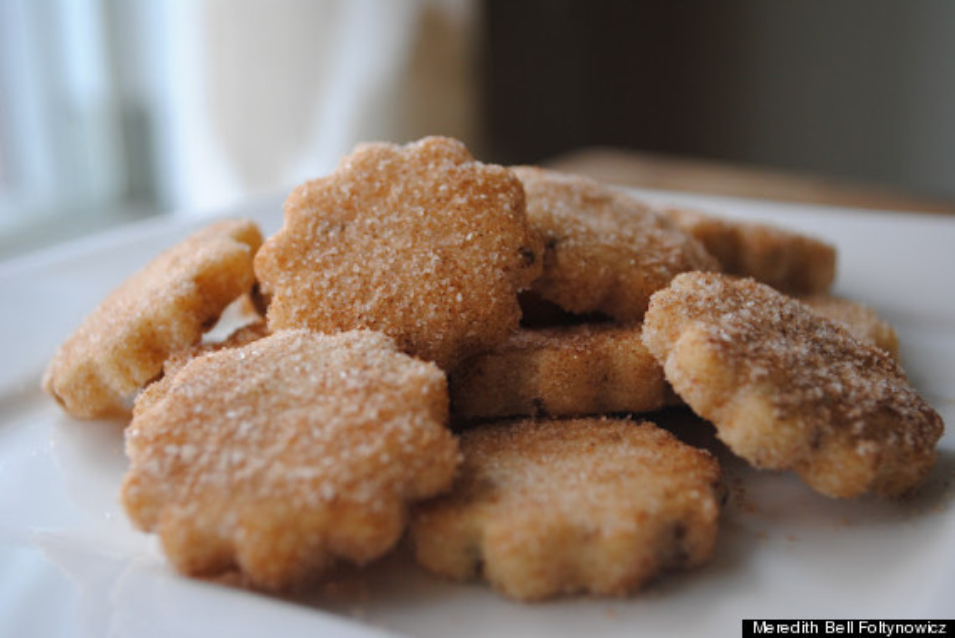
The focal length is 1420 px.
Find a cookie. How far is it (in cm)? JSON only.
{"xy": [289, 454], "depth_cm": 20.1}
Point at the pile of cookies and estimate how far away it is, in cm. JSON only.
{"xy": [480, 379], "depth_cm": 23.5}
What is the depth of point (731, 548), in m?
0.211
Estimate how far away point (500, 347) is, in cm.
23.8
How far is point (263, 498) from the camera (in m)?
0.196
